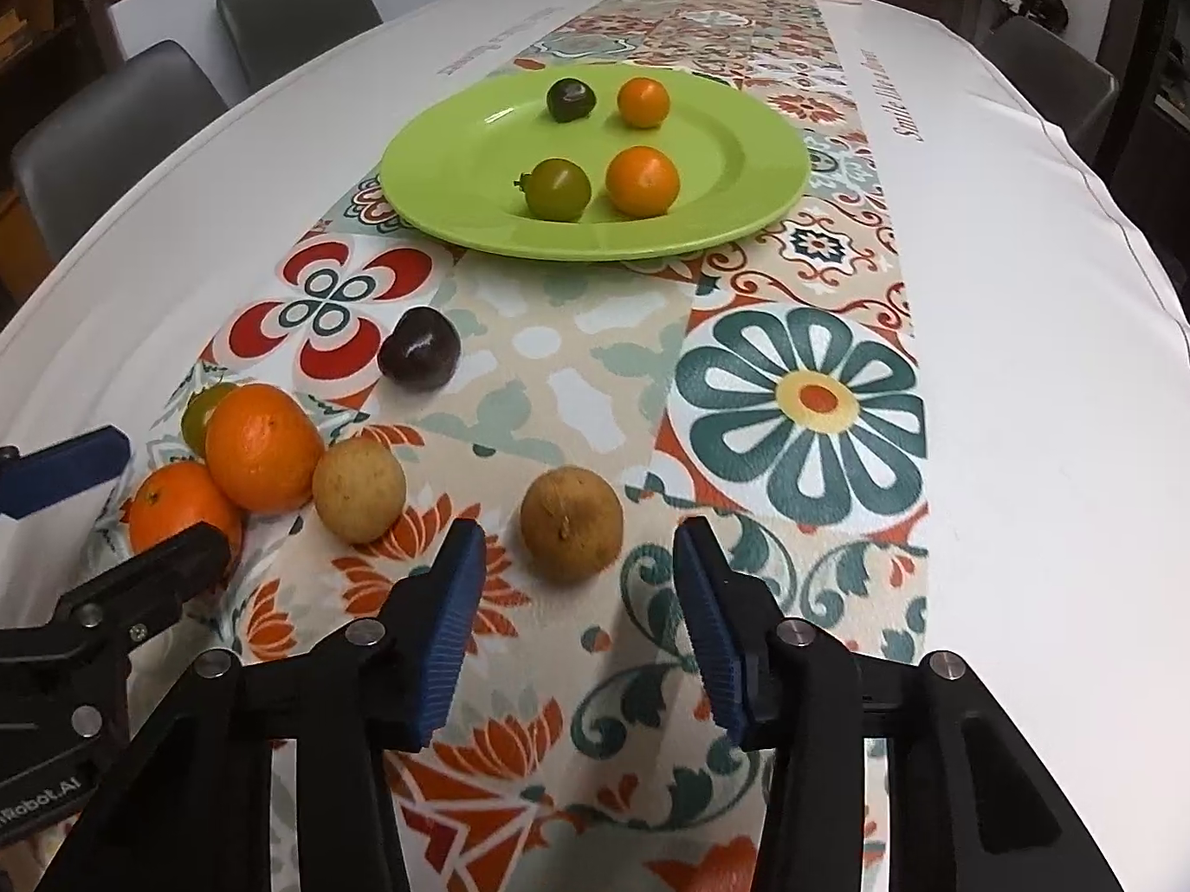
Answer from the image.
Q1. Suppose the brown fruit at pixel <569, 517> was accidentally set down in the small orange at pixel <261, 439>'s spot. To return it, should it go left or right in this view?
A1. right

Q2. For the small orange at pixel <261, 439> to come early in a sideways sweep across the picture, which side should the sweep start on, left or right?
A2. left

